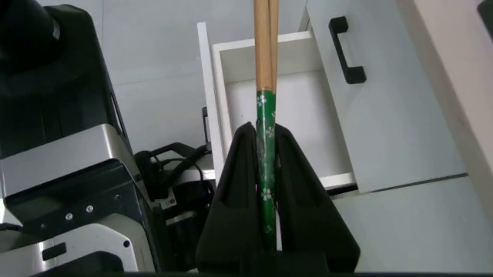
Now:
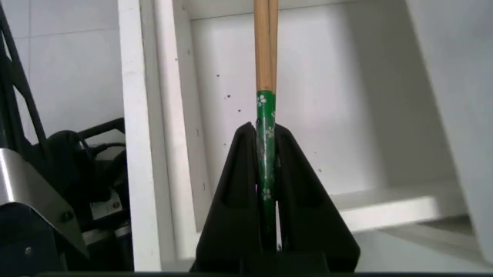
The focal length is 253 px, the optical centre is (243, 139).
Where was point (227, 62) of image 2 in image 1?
[247, 108]
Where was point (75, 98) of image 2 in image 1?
[135, 130]
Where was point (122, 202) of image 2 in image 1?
[177, 198]
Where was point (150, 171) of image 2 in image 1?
[222, 159]
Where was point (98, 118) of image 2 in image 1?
[151, 144]
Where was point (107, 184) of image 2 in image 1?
[167, 186]
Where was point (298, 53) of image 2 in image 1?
[289, 101]
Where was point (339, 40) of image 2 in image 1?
[313, 93]
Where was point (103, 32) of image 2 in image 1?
[154, 83]
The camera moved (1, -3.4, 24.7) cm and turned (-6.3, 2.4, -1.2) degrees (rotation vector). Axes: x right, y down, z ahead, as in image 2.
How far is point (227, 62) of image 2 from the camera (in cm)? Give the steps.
Same point in image 1: (247, 108)
Lens distortion: small
Without the rotation = (247, 108) rotated by (6.3, -2.4, 1.2) degrees = (237, 79)
Parallax in y = 79 − 62 = 17 px
Pixels from centre = 79 − 139 = -60 px
Depth = (focal length × move down − pixels from centre × move ahead) / parallax = (253 × (-3.4) − (-60) × 24.7) / 17 = (-860.2 − (-1482)) / 17 = 621.8 / 17 = 36.6 cm
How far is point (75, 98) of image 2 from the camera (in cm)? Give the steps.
Same point in image 1: (135, 130)
Lens distortion: small
Without the rotation = (135, 130) rotated by (6.3, -2.4, 1.2) degrees = (122, 99)
Parallax in x = 122 − 75 = 47 px
Pixels from centre = 122 − 243 = -121 px
Depth = (focal length × move right − pixels from centre × move ahead) / parallax = (253 × 1 − (-121) × 24.7) / 47 = (253 − (-2988.7)) / 47 = 3241.7 / 47 = 69.0 cm
